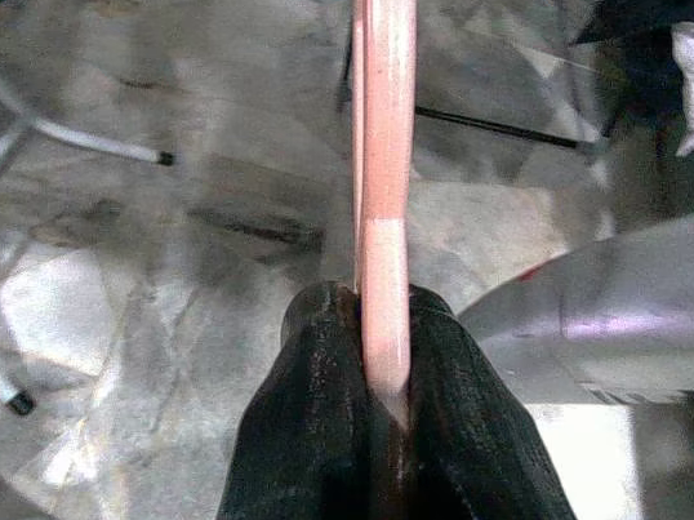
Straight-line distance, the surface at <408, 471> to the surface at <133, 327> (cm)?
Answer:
Best guess: 81.6 centimeters.
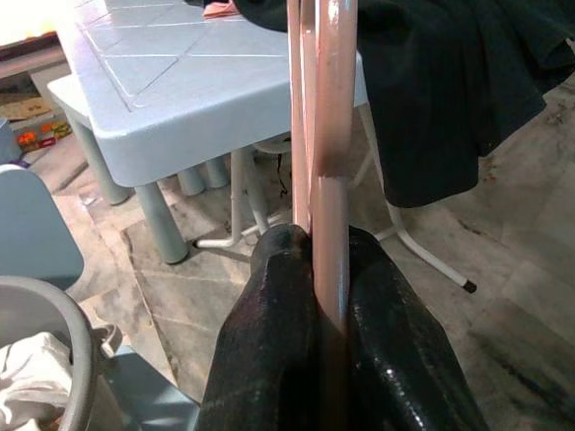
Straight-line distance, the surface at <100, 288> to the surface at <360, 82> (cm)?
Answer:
Best guess: 106.2 centimeters.
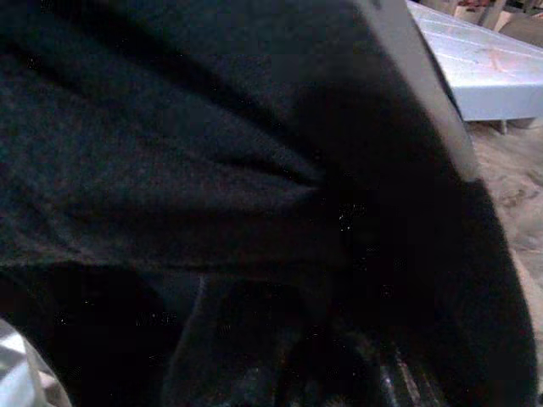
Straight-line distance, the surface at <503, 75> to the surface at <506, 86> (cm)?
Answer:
Best guess: 2.7 centimeters.
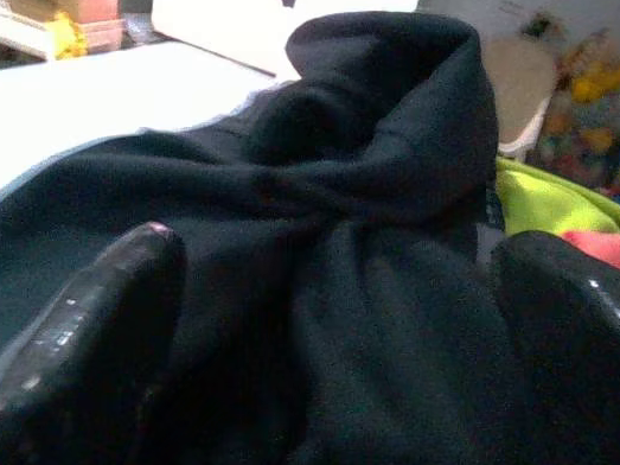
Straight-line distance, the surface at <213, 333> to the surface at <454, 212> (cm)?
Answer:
Best guess: 10.6 centimeters.
